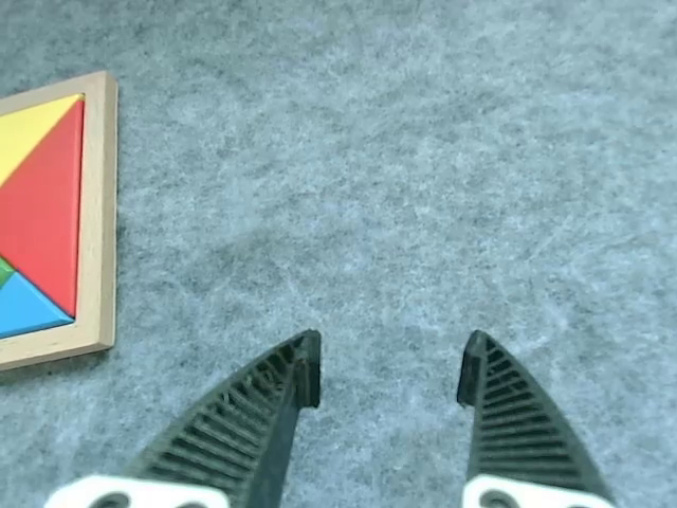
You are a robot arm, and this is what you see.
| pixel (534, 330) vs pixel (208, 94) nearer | Pixel (534, 330) |
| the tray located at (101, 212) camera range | 18cm |
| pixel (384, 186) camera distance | 17cm |
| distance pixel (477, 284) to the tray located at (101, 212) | 14cm |
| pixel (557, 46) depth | 18cm |
